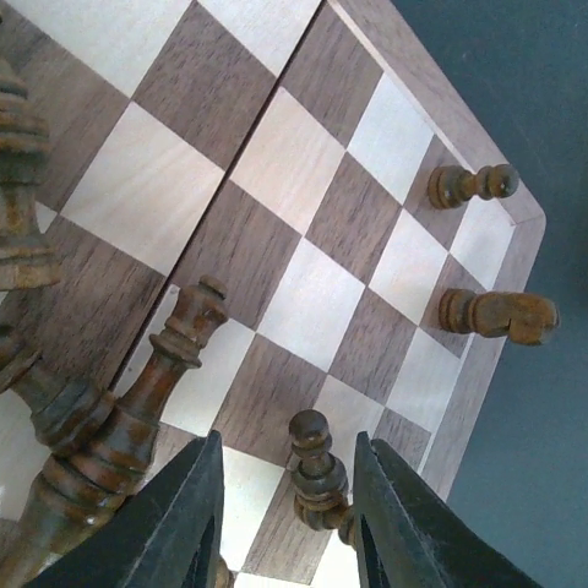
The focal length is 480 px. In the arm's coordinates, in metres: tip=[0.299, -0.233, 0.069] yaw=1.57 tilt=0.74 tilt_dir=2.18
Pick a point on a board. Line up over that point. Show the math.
Board: pixel (254, 143)
Spot straight below the gripper: (208, 418)
Error right in the picture ≈ 0.012 m
Error up in the picture ≈ 0.072 m
Picture right, in the arm's axes = (cos(yaw), sin(yaw)) = (cos(1.57), sin(1.57)) = (0.001, 1.000)
Picture up, in the arm's axes = (-sin(yaw), cos(yaw)) = (-1.000, 0.001)
Move = error right · picture right + error up · picture up = 0.012 · (0.001, 1.000) + 0.072 · (-1.000, 0.001) = (-0.072, 0.012) m
New position = tip + move = (0.299, -0.233) + (-0.072, 0.012) = (0.227, -0.221) m
Length of the move = √((-0.072)² + 0.012²) = 0.073 m
Already lined up (within 0.02 m)? 0.073 ≥ 0.02, so no
